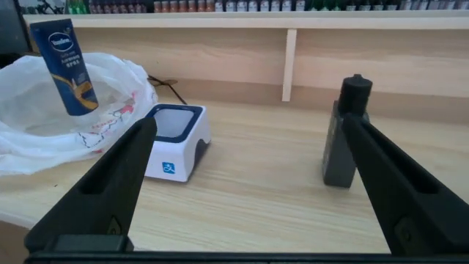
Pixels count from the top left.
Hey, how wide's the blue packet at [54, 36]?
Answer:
approx. 0.061 m
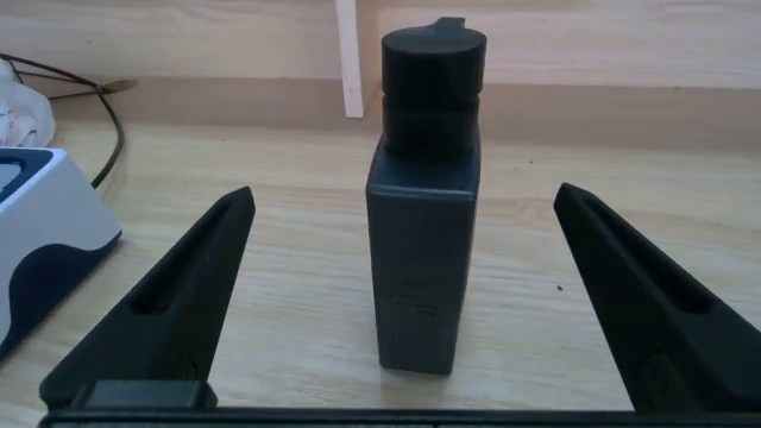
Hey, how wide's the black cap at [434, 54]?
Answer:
approx. 0.027 m
